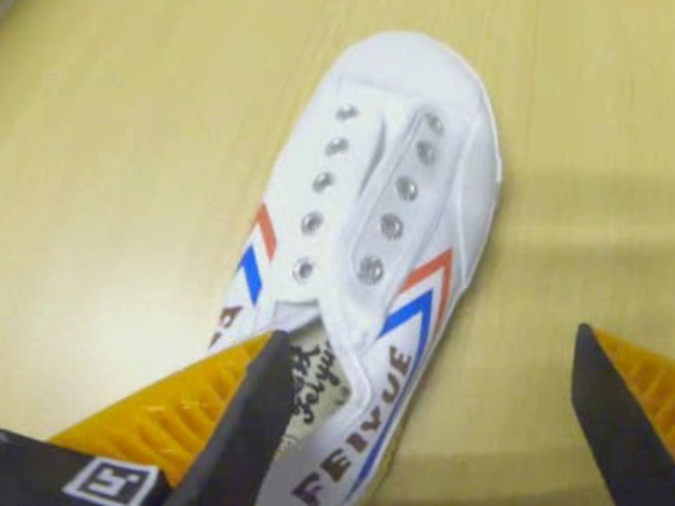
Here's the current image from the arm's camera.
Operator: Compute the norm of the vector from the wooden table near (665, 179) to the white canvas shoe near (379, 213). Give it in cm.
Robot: Around 15 centimeters, point to point.
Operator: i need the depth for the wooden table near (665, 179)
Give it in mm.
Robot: Estimated at 232 millimeters.
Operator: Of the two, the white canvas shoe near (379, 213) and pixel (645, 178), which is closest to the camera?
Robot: That's the white canvas shoe near (379, 213).
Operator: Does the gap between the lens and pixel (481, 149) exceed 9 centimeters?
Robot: Yes
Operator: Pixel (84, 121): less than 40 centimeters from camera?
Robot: Yes
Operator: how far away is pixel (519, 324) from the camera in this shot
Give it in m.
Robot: 0.22 meters from the camera.
